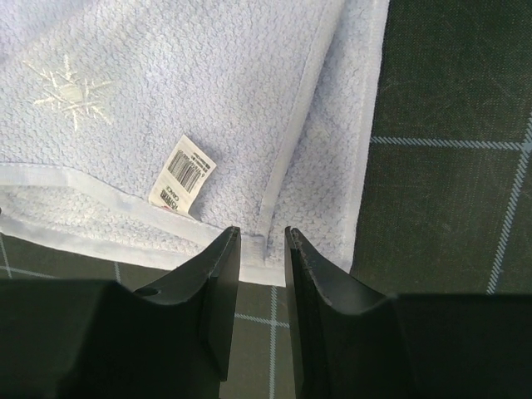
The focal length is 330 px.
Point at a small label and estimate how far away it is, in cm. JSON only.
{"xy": [187, 169], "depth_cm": 15.7}
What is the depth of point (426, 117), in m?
0.14
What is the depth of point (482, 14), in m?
0.12
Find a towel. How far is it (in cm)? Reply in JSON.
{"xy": [108, 79], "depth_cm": 16.5}
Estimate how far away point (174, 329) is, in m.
0.05
